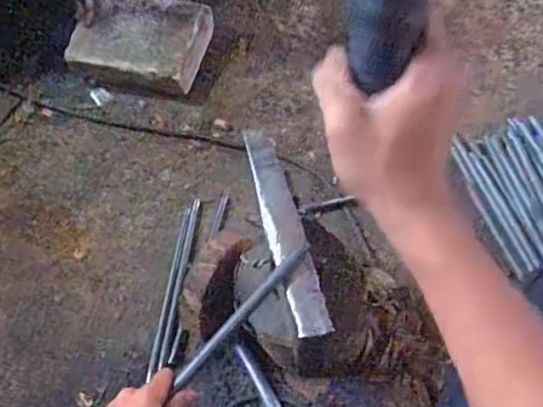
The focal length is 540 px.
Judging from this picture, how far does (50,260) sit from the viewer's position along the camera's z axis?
1.091 m

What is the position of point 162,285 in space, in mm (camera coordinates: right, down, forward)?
(-207, 155, 1020)

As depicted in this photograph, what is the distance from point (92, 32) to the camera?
1219 millimetres

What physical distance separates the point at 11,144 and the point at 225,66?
0.508m

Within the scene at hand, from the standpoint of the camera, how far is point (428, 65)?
29.6 cm

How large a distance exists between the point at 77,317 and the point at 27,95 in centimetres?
55.6

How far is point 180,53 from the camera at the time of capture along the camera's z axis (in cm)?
116.3

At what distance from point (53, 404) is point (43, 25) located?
83.8cm

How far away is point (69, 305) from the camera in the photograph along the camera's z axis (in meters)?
1.035

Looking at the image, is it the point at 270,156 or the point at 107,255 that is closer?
the point at 270,156

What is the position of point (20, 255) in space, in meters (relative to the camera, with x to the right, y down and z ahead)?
(-0.509, 0.106, 1.103)

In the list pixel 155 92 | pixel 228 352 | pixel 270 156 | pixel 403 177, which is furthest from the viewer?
pixel 155 92

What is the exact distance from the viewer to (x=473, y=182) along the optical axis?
1.028 metres

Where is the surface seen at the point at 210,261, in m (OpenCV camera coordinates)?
(-0.096, 0.091, 0.846)

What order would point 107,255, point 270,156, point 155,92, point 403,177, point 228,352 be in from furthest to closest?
point 155,92 > point 107,255 > point 228,352 > point 270,156 > point 403,177

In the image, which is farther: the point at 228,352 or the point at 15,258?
the point at 15,258

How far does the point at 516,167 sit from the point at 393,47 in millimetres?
842

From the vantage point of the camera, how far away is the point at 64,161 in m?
1.184

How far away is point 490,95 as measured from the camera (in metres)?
1.125

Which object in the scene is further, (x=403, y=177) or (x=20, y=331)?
(x=20, y=331)

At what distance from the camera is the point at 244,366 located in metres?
0.928

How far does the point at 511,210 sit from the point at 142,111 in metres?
0.796
